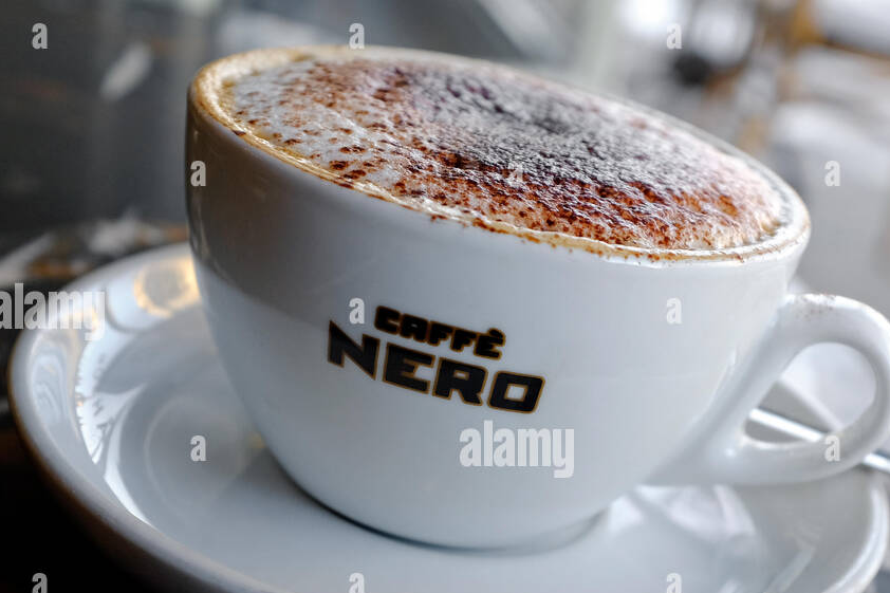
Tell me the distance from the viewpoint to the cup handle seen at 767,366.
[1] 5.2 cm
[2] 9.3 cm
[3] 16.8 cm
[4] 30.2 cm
4
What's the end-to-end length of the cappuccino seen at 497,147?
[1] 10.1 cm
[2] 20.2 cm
1
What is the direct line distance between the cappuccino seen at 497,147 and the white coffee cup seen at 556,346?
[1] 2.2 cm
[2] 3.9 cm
2
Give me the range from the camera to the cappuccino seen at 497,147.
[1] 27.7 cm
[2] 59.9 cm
1
